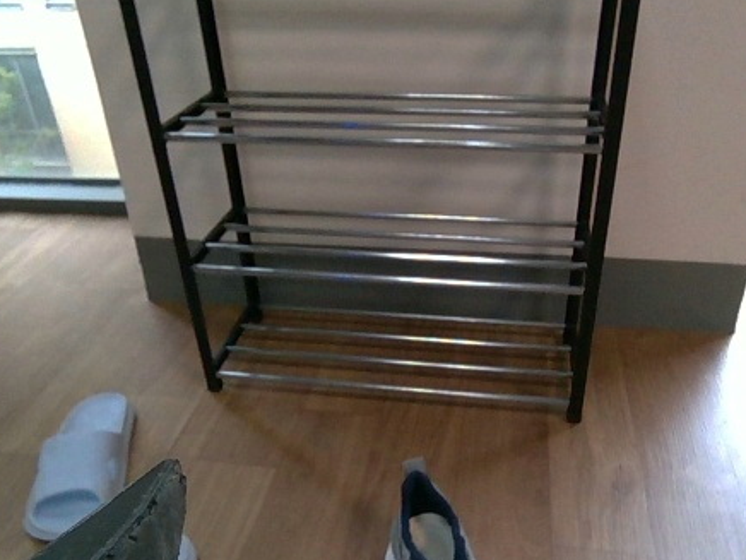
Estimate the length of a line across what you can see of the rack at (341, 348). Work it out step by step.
Actual size ≈ 48.5 cm
Opposite edges: (158, 167), (616, 167)
Size in the image = 616 - 158 = 458 px
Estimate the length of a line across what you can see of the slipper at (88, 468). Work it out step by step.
Actual size ≈ 10.0 cm
Opposite edges: (39, 456), (124, 478)
Size in the image = √((124 - 39)² + (478 - 456)²) = 88 px
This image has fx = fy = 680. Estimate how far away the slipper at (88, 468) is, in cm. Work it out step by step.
Depth = focal length · actual size / size in the image = 680 · 10.0 / 88 = 77.3 cm
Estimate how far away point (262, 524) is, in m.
0.738
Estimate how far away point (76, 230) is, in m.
1.375
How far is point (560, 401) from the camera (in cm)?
89.7
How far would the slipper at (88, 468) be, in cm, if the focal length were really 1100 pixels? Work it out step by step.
Depth = focal length · actual size / size in the image = 1100 · 10.0 / 88 = 125.0 cm
